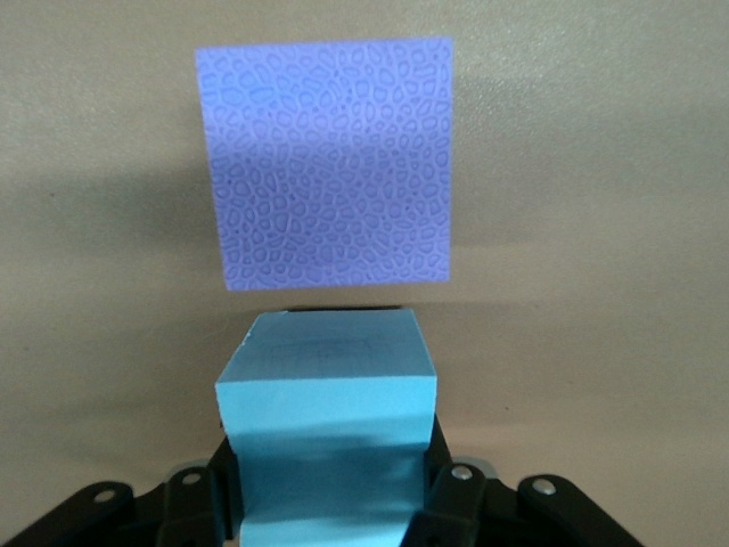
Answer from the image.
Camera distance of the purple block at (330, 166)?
16.5 cm.
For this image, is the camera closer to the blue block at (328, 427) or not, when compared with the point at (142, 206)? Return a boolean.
True
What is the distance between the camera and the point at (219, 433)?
20.1 cm.
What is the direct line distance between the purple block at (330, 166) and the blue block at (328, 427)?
9.3 cm.
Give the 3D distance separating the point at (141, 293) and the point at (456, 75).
14.9 cm.
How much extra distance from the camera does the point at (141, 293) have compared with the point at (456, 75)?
2.4 cm.
